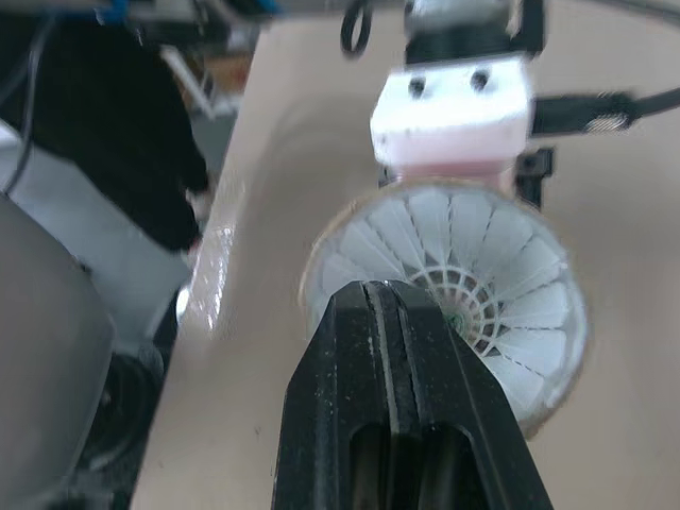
Estimate how far the spot at pixel column 136, row 383 lies from the shuttlecock at column 500, row 267 in the physical scene.
(A) 644 millimeters
(B) 324 millimeters
(B) 324 millimeters
So how far away from us is the shuttlecock at column 500, row 267 in this picture?
(A) 212 millimeters
(B) 116 millimeters
(B) 116 millimeters
camera to the spot at pixel column 136, row 383 longer than camera to the spot at pixel column 521, row 258?
(A) Yes
(B) No
(A) Yes
Between the spot at pixel column 418, row 284 and the spot at pixel column 217, row 464, what's the distance?
(A) 330 millimeters
(B) 185 millimeters
(B) 185 millimeters
quick check: the spot at pixel column 481, row 169 or the spot at pixel column 233, row 200 closer to cam?
(A) the spot at pixel column 233, row 200
(B) the spot at pixel column 481, row 169
(B) the spot at pixel column 481, row 169
